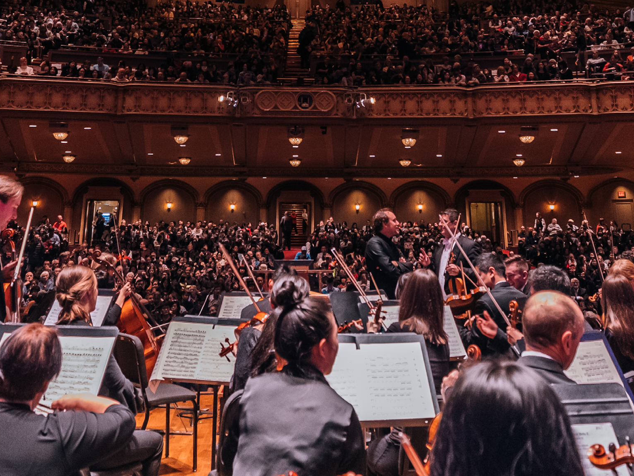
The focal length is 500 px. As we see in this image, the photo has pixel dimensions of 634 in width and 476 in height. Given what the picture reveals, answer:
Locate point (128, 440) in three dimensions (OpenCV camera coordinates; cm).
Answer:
(-59, 63, 157)

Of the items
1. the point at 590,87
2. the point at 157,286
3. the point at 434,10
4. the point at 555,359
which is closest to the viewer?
the point at 555,359

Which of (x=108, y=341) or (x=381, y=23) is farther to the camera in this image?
(x=381, y=23)

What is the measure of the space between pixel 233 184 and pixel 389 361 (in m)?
16.7

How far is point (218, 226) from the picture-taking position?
17.5 m

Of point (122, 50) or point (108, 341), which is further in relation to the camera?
point (122, 50)

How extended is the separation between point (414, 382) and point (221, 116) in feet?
40.5

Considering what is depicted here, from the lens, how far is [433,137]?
14.7 metres

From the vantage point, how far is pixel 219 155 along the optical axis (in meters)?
16.5

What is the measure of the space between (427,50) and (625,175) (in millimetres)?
8525

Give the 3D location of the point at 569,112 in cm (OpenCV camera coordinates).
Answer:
(650, -323, 1302)

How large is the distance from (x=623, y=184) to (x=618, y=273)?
17.3 meters

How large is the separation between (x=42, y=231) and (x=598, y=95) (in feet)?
46.6

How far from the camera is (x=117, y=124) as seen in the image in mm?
13686

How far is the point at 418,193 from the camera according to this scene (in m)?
18.5

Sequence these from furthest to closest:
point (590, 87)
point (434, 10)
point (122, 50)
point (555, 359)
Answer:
1. point (434, 10)
2. point (122, 50)
3. point (590, 87)
4. point (555, 359)

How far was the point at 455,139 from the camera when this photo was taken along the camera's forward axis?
48.8 ft

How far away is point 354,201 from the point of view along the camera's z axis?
18.6 metres

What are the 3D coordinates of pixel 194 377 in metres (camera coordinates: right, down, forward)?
(-0.71, 0.81, 2.93)

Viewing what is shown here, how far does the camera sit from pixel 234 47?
52.6 ft

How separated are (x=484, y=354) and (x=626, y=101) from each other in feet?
41.1

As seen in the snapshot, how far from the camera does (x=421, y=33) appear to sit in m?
16.7
